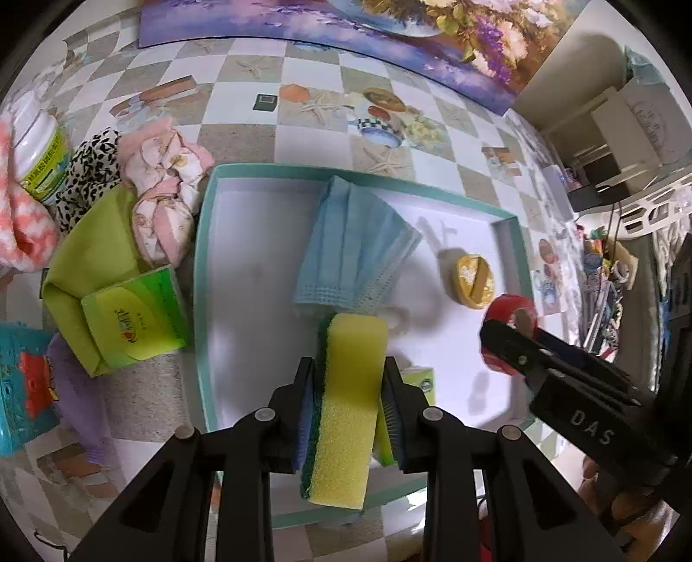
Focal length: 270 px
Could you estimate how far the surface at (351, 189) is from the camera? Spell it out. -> Sixteen centimetres.
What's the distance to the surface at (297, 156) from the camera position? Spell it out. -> Nineteen centimetres.
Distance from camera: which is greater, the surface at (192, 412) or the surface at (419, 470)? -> The surface at (192, 412).
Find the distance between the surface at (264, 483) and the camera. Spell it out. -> Five centimetres.
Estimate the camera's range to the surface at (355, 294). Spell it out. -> Sixteen centimetres.
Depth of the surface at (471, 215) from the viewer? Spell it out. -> Twenty-four centimetres.
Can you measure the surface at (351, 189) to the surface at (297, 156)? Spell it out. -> Seven centimetres.
